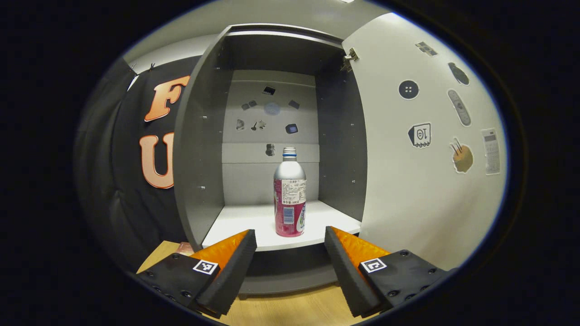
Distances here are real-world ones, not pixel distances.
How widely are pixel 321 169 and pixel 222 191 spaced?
37.0 cm

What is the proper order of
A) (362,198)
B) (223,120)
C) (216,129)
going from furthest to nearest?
1. (223,120)
2. (216,129)
3. (362,198)

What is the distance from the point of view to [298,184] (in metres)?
0.255

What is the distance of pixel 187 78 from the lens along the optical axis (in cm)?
56.1

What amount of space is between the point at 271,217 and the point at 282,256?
19.5 centimetres

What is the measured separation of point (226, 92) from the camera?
1.484 ft

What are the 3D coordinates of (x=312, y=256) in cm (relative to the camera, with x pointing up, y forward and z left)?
(-35.6, 39.6, -7.9)

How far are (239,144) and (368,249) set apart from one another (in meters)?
0.498

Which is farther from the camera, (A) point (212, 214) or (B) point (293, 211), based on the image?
(A) point (212, 214)

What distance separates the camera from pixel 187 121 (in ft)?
0.634

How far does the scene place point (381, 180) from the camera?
0.242 meters

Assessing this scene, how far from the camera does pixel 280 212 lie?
26.1 centimetres

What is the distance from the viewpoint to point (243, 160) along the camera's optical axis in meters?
0.495

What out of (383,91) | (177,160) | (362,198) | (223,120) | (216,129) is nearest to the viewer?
(177,160)

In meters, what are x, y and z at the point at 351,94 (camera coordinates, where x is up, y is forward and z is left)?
(0.219, 0.333, -0.173)

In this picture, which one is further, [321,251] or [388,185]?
[321,251]

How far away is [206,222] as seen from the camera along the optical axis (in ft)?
0.846

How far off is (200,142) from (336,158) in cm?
37.7

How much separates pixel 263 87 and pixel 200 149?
42.9 cm

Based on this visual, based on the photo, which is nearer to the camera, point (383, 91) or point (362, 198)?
point (383, 91)

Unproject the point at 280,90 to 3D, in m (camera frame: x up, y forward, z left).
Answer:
(0.356, 0.544, 0.036)

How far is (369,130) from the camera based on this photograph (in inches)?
10.71

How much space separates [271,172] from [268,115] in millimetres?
249
